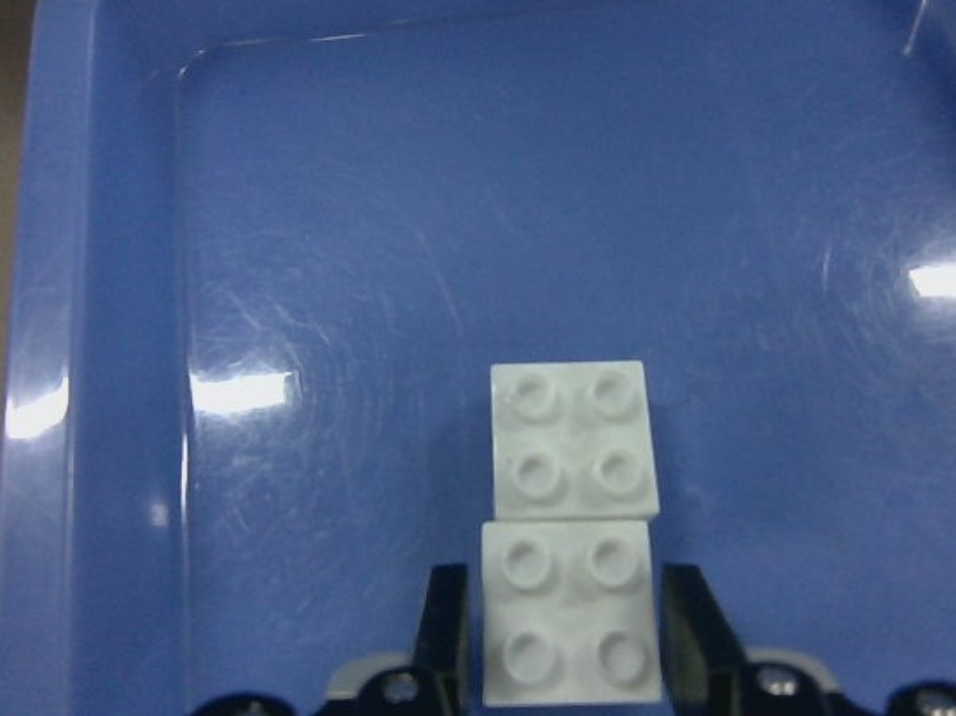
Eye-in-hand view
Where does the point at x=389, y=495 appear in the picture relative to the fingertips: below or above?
Above.
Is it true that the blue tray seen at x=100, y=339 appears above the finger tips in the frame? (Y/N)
Y.
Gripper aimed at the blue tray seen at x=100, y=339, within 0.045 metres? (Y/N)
N.
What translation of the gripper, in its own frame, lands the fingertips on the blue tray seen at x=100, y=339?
0.096 metres left; 0.053 metres up; 0.014 metres forward.
